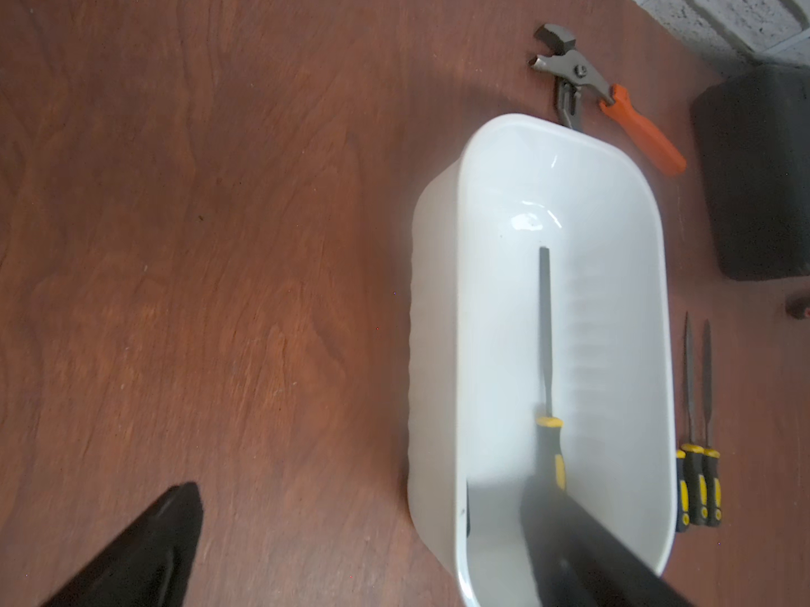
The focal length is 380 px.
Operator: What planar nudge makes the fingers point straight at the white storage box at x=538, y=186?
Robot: Right 12.4 centimetres / up 1.8 centimetres
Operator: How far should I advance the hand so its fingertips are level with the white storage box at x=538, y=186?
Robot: Approximately 20.7 centimetres
